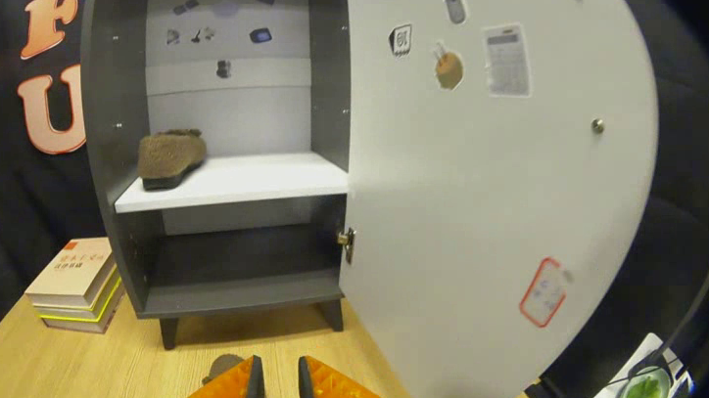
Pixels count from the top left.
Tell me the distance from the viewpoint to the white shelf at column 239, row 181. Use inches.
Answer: Roughly 17.2 in.
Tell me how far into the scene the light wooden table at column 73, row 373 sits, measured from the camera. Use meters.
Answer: Roughly 0.297 m.
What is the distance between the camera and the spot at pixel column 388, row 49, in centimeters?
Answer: Roughly 31.2 cm.
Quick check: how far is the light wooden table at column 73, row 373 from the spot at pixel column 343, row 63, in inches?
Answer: Roughly 29.3 in.
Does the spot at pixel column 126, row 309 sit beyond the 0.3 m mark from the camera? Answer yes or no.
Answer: Yes.
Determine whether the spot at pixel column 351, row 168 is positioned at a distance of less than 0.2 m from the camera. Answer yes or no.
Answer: No.
